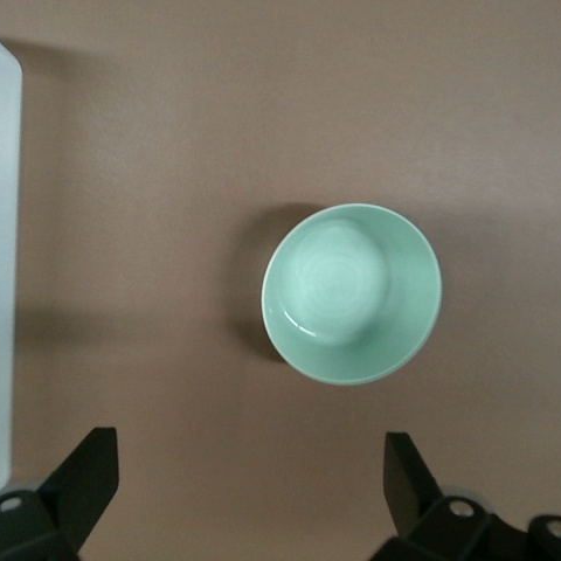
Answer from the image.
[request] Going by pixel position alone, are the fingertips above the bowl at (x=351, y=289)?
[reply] No.
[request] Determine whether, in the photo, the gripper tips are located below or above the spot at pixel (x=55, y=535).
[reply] The gripper tips appear above the spot at pixel (x=55, y=535) in the photo.
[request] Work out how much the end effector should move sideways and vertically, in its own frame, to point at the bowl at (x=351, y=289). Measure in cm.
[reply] Go 6.2 centimetres to the right and 4.4 centimetres up.
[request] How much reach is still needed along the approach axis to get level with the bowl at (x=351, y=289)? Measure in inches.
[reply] 6.9 inches more.
